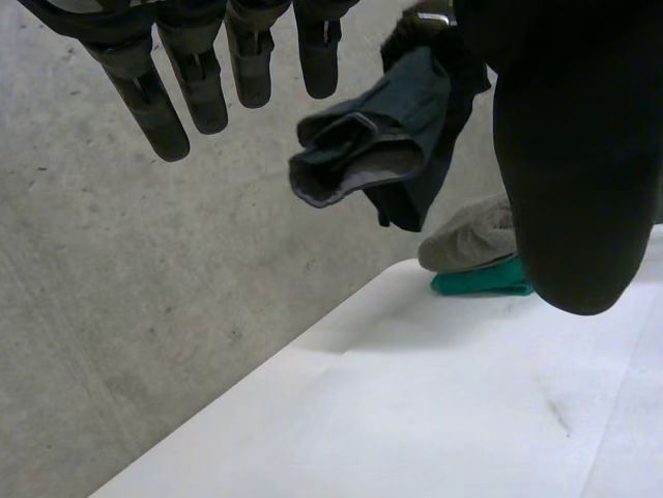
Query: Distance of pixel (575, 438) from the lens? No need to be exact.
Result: ~31 cm
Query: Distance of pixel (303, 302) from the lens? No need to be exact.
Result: ~80 cm
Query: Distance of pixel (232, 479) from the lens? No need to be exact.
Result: ~44 cm
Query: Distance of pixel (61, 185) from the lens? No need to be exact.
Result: ~57 cm
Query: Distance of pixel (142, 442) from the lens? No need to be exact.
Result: ~60 cm
